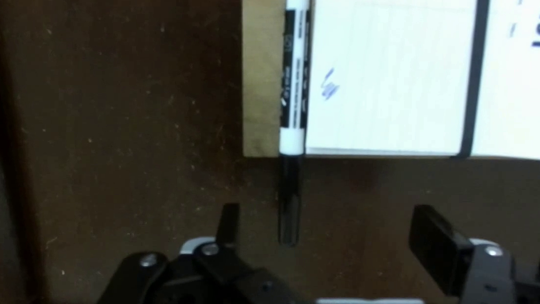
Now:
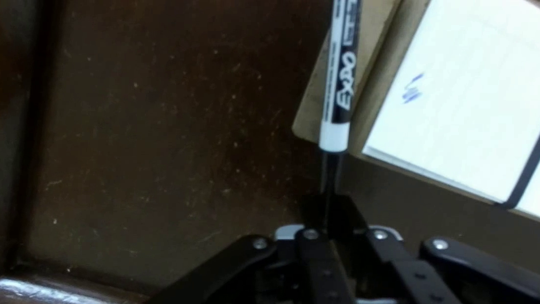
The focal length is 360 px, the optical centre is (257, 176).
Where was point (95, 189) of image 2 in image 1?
[87, 237]
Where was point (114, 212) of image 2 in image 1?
[109, 252]
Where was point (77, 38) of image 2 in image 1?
[28, 115]
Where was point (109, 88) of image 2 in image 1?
[69, 149]
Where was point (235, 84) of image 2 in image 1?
[175, 114]
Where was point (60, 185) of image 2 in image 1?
[57, 242]
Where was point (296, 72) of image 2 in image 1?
[224, 89]
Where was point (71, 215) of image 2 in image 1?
[75, 264]
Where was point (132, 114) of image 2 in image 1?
[95, 165]
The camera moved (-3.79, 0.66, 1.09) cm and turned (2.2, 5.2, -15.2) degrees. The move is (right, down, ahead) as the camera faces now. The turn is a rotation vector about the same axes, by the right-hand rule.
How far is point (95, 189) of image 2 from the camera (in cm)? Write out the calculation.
In image 1: (87, 237)
Lens distortion: small
With the camera's turn undone = (87, 237) rotated by (-2.2, -5.2, 15.2) degrees = (32, 201)
Disparity in x = 32 − 95 = -63 px
Pixels from centre = 32 − 257 = -225 px
Depth = (focal length × move right − pixels from centre × move ahead) ÷ disparity = (360 × (-3.79) − (-225) × 1.09) ÷ (-63) = (-1364.4 − (-245.25)) ÷ (-63) = -1119.15 ÷ (-63) = 17.8 cm
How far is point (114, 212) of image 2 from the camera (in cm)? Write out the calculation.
In image 1: (109, 252)
Lens distortion: small
With the camera's turn undone = (109, 252) rotated by (-2.2, -5.2, 15.2) degrees = (51, 222)
Disparity in x = 51 − 114 = -63 px
Pixels from centre = 51 − 257 = -206 px
Depth = (focal length × move right − pixels from centre × move ahead) ÷ disparity = (360 × (-3.79) − (-206) × 1.09) ÷ (-63) = (-1364.4 − (-224.54)) ÷ (-63) = -1139.86 ÷ (-63) = 18.1 cm
